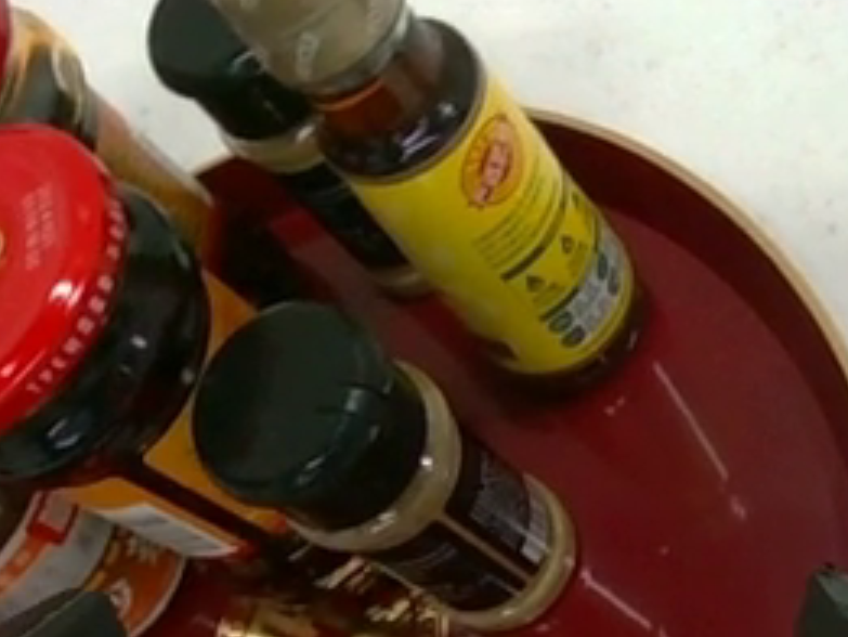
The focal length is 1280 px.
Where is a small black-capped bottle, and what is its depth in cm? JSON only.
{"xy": [316, 427], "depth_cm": 22.9}
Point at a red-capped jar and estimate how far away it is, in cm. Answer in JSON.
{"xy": [27, 323], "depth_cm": 22.5}
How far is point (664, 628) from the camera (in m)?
0.301
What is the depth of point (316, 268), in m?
0.383
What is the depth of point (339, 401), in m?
0.230
